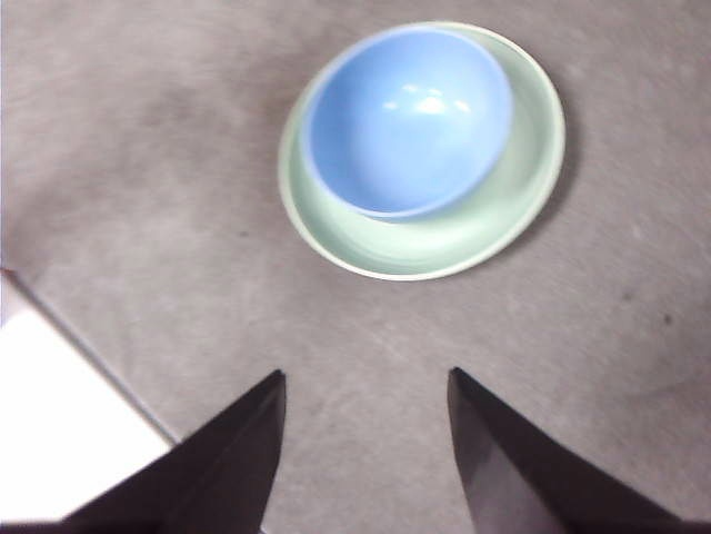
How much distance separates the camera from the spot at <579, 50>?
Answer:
roughly 36.8cm
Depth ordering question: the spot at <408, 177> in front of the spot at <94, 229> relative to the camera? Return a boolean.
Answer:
true
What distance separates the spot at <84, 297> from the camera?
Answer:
roughly 43.7cm
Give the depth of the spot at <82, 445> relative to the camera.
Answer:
roughly 38.9cm
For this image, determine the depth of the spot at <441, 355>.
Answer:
roughly 32.8cm
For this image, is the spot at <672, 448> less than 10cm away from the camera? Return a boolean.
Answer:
false
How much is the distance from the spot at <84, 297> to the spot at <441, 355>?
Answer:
roughly 31.4cm
